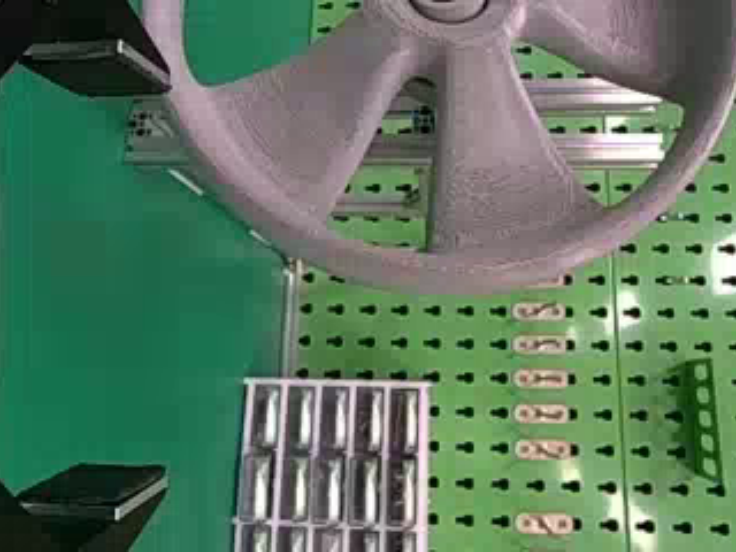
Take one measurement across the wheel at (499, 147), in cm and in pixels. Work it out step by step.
Physical span ~ 22.7 cm
Endpoints: (189, 147), (709, 147)
Apparent span = 709 - 189 = 520 px
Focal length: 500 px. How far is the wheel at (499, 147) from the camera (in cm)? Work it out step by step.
Distance from the camera = focal length * physical span / apparent span = 500 * 22.7 / 520 = 21.8 cm
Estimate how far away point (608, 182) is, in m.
0.783
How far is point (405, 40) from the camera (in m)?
0.223
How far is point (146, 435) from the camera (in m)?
0.417
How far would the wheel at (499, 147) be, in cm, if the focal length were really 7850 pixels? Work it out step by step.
Distance from the camera = focal length * physical span / apparent span = 7850 * 22.7 / 520 = 342.7 cm
